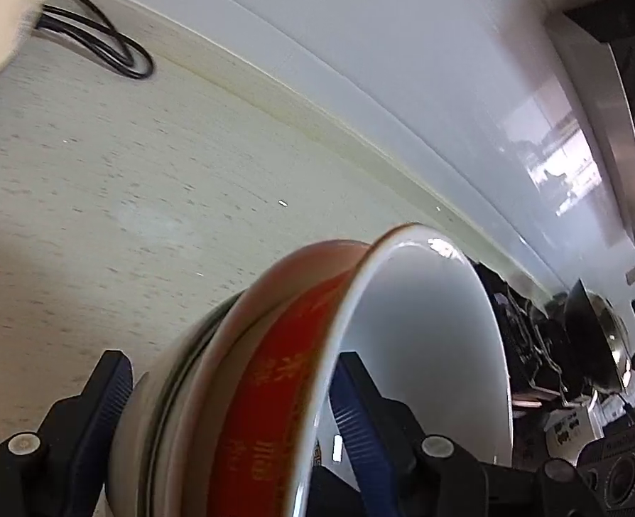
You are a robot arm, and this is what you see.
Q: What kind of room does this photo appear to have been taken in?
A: A kitchen
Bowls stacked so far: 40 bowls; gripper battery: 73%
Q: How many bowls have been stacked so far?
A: So far, 40 bowls have been stacked.
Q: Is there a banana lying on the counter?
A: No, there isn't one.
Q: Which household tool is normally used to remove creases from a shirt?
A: An iron
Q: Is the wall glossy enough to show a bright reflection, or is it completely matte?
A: It is glossy, with a bright patch of light reflected in it.
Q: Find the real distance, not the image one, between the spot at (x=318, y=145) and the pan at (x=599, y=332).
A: Approx. 63.8 cm.
